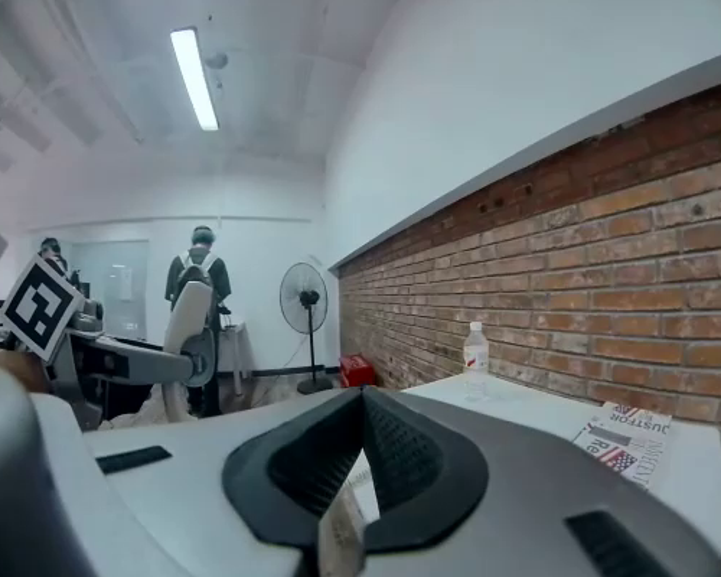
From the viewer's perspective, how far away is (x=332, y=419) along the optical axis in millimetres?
87

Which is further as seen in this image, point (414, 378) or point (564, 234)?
point (414, 378)

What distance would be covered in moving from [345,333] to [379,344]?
1.02m

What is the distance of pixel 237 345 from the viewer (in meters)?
2.37

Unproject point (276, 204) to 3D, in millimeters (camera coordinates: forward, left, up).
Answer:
(2822, 1182, 1175)

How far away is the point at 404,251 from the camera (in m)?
1.31

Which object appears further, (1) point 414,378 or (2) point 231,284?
(2) point 231,284

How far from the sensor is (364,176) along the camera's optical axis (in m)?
1.52

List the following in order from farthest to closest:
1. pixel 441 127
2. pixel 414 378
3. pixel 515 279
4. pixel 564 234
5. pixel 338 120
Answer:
1. pixel 338 120
2. pixel 414 378
3. pixel 441 127
4. pixel 515 279
5. pixel 564 234

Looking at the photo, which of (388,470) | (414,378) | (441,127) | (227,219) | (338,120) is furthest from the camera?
(227,219)

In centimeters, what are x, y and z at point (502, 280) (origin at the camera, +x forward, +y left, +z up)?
(67.9, -49.3, 2.5)

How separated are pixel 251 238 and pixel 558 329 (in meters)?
3.12

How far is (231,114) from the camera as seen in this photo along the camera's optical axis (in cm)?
194.9

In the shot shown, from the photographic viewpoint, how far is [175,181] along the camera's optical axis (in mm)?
2361

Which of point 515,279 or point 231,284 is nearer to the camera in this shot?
point 515,279

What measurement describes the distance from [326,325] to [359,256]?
4.139ft

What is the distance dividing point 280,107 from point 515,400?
10.241 feet

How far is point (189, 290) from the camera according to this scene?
0.20 m

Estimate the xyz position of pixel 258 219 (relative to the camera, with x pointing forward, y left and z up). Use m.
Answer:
(2.752, 1.393, 0.931)

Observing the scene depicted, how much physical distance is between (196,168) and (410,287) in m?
3.37

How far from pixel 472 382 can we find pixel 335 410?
1.962ft

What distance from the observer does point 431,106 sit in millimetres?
737

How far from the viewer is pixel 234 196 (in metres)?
2.65
